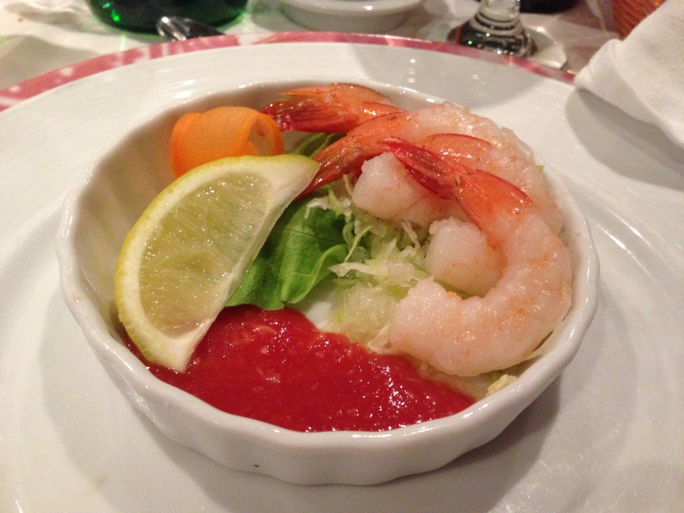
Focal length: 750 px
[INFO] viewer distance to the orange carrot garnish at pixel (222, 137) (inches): 7.1
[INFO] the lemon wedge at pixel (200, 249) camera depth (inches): 6.5
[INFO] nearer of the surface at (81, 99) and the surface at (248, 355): surface at (248, 355)
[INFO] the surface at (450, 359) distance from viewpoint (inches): 5.9
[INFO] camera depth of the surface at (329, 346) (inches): 6.5
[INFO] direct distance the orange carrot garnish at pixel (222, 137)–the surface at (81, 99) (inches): 2.6
